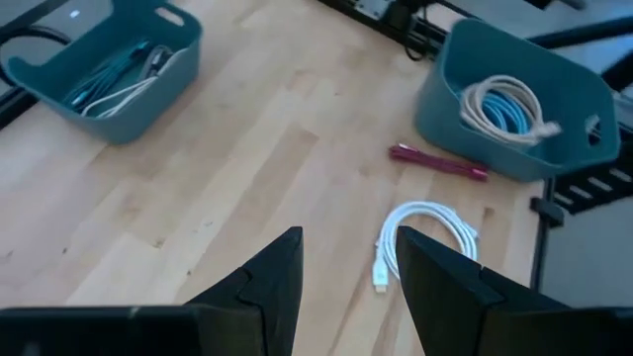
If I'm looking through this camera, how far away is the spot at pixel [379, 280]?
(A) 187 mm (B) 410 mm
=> B
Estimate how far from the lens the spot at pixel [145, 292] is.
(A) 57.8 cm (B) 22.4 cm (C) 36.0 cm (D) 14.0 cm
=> C
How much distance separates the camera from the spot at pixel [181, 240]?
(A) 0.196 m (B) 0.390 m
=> B
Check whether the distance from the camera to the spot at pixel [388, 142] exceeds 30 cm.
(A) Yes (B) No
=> A
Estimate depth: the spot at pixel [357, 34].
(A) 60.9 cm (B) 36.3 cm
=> A
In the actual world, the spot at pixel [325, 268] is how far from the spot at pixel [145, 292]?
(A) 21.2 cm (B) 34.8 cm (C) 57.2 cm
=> A
